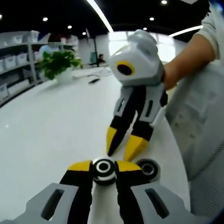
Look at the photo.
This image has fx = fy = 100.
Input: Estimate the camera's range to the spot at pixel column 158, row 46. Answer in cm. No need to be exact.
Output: 388 cm.
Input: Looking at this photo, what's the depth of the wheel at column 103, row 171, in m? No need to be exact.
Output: 0.11 m.
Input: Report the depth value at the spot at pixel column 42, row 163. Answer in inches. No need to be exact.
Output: 5 in.
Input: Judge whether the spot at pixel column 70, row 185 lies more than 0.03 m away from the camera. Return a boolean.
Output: True
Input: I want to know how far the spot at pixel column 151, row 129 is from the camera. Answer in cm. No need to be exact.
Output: 13 cm.
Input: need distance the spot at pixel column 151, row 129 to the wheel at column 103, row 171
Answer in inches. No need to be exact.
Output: 3 in.
